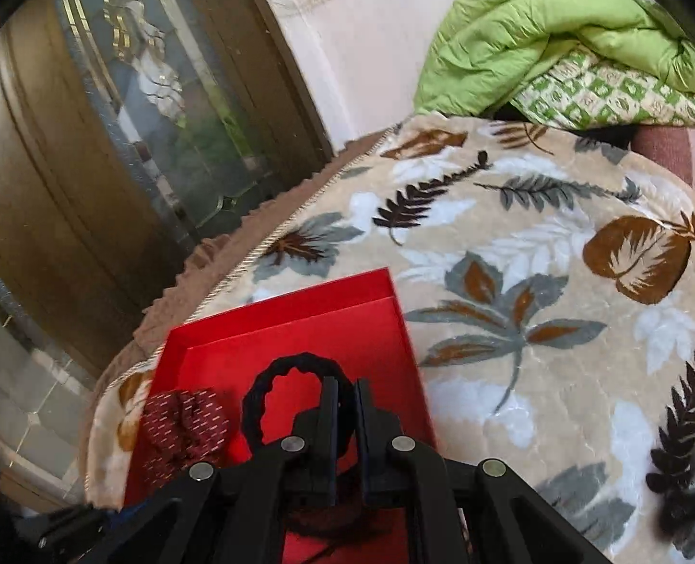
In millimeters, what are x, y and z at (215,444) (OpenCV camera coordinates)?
(-94, 113, 170)

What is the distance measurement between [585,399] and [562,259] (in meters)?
0.14

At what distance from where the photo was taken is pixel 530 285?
0.23 metres

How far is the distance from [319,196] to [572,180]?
36.9 centimetres

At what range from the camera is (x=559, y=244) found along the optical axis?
0.802 ft

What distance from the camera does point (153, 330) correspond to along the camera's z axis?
0.35 m

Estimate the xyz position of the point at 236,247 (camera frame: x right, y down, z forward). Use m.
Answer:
(-0.165, -0.053, 0.420)

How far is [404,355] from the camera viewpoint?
21.5 centimetres

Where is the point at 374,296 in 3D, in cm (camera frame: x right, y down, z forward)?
(2.4, 1.3, 26.3)

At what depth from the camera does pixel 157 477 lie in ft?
0.49

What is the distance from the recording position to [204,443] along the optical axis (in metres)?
0.17

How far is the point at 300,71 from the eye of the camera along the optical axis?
29.69 inches

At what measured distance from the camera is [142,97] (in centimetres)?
48.4

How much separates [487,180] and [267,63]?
0.77m

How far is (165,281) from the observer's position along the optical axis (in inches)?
25.97

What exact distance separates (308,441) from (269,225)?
15.68 inches

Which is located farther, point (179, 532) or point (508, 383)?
point (508, 383)

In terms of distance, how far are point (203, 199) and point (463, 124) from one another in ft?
2.10

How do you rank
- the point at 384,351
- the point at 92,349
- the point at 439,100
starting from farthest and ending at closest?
the point at 92,349 > the point at 439,100 > the point at 384,351

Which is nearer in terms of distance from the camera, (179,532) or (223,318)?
(179,532)

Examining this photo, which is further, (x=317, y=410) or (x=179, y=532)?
(x=317, y=410)

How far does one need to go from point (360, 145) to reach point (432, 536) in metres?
0.61

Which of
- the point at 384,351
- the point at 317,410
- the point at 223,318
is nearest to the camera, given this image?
the point at 317,410
